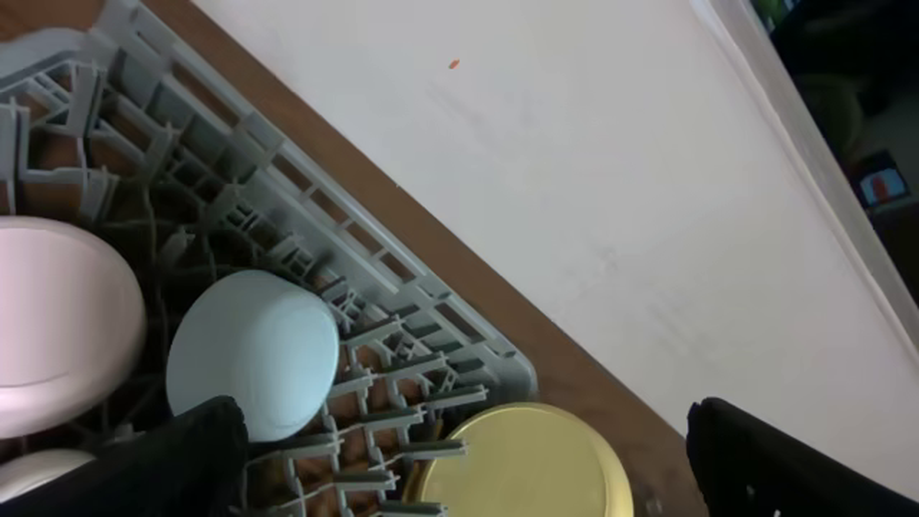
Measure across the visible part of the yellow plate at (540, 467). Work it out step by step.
Physical size ≈ 15.7 cm
Edge pixels: (435, 460), (618, 460)
Size in pixels = 618 - 435 = 183 px
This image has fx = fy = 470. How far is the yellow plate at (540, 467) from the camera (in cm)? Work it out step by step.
Depth = focal length * physical size / size in pixels = 470 * 15.7 / 183 = 40.3 cm
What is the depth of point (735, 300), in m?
0.571
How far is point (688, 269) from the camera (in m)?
0.554
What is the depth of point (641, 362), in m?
0.718
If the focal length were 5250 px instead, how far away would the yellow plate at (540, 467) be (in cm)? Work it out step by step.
Depth = focal length * physical size / size in pixels = 5250 * 15.7 / 183 = 450.4 cm
